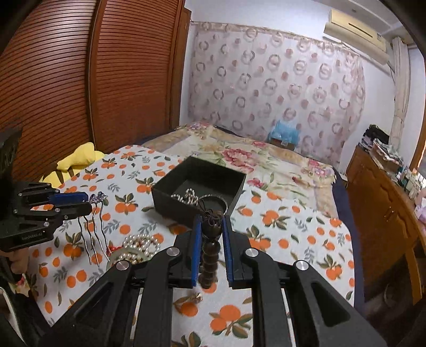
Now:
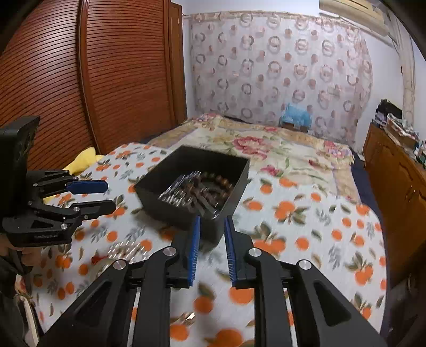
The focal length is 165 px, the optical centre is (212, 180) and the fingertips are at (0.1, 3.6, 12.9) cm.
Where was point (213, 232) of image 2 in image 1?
[211, 229]
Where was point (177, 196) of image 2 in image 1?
[185, 198]
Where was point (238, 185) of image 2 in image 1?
[237, 194]
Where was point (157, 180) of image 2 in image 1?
[169, 183]
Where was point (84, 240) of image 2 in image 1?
[96, 231]
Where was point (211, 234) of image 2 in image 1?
[208, 231]
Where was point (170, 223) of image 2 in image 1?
[178, 222]
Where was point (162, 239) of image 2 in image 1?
[172, 234]
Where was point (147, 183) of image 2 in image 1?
[161, 185]
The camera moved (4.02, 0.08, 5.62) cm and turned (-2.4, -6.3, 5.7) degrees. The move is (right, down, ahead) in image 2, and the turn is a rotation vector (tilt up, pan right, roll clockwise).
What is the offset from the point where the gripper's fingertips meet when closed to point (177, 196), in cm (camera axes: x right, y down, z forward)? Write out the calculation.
In image 1: (185, 198)
Lens distortion: small
Corrected for the turn = (185, 198) rotated by (2.4, 6.3, -5.7) degrees = (205, 193)
Disparity in x = 205 − 177 = 28 px
Pixels from centre = 205 − 212 = -7 px
Depth = (focal length × move right − pixels from centre × move ahead) ÷ disparity = (165 × 4.02 − (-7) × 5.62) ÷ 28 = (663.3 − (-39.34)) ÷ 28 = 702.64 ÷ 28 = 25.1 cm
Right of the camera = (x − centre x) × depth ÷ focal length = (177 − 212) × 25.1 ÷ 165 = -5.3 cm
Down from the camera = (y − centre y) × depth ÷ focal length = (196 − 180) × 25.1 ÷ 165 = 2.4 cm
From the fingertips = (right, down, depth) − fingertips = (-5.3, 2.4, 25.1) − (0.1, 3.6, 12.9) = (-5.4, -1.2, 12.2) cm
Is that point where the fingertips would close? no
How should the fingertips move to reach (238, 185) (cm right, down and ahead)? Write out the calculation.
In image 1: (237, 194)
Lens distortion: small
Corrected for the turn = (237, 194) rotated by (2.4, 6.3, -5.7) degrees = (257, 184)
Disparity in x = 257 − 238 = 19 px
Pixels from centre = 257 − 212 = 45 px
Depth = (focal length × move right − pixels from centre × move ahead) ÷ disparity = (165 × 4.02 − 45 × 5.62) ÷ 19 = (663.3 − 252.9) ÷ 19 = 410.4 ÷ 19 = 21.6 cm
Right of the camera = (x − centre x) × depth ÷ focal length = (238 − 212) × 21.6 ÷ 165 = 3.4 cm
Down from the camera = (y − centre y) × depth ÷ focal length = (185 − 180) × 21.6 ÷ 165 = 0.7 cm
From the fingertips = (right, down, depth) − fingertips = (3.4, 0.7, 21.6) − (0.1, 3.6, 12.9) = (3.3, -2.9, 8.7) cm
Is that point where the fingertips would close? no
